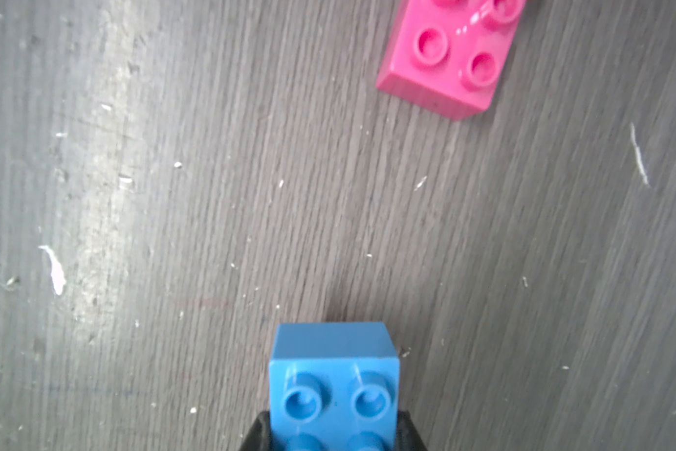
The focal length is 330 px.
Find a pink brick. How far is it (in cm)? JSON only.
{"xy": [450, 31], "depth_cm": 9.2}
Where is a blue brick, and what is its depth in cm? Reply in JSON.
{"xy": [334, 346], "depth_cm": 7.9}
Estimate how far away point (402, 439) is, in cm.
7.9
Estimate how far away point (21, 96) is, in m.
0.10
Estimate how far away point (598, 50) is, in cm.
11.6
